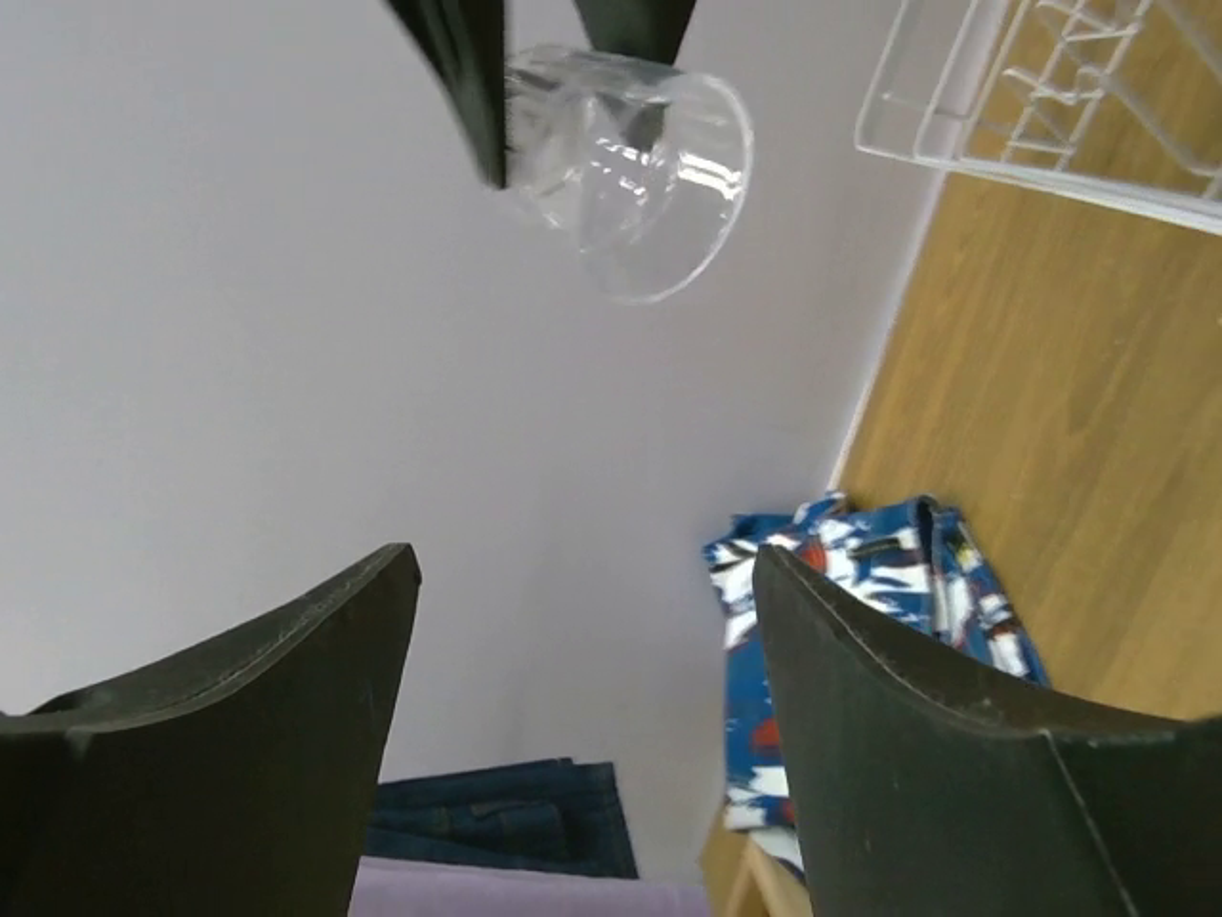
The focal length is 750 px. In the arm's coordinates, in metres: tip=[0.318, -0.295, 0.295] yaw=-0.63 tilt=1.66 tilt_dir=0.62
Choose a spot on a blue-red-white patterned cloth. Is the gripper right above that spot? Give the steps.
Blue-red-white patterned cloth: pixel (909, 558)
Where the gripper would land: right of the image
Error right in the image ≈ -0.140 m
Error up in the image ≈ 0.258 m
Image right, in the arm's axes = (cos(yaw), sin(yaw)) = (cos(-0.63), sin(-0.63)) = (0.808, -0.589)
Image up, in the arm's axes = (-sin(yaw), cos(yaw)) = (0.589, 0.808)
Move = error right × image right + error up × image up = -0.140 × (0.808, -0.589) + 0.258 × (0.589, 0.808) = (0.039, 0.291) m
New position = tip + move = (0.318, -0.295) + (0.039, 0.291) = (0.357, -0.004) m
Length of the move = √(0.039² + 0.291²) = 0.294 m
Lined up (within 0.02 m)? 0.294 ≥ 0.02, so no
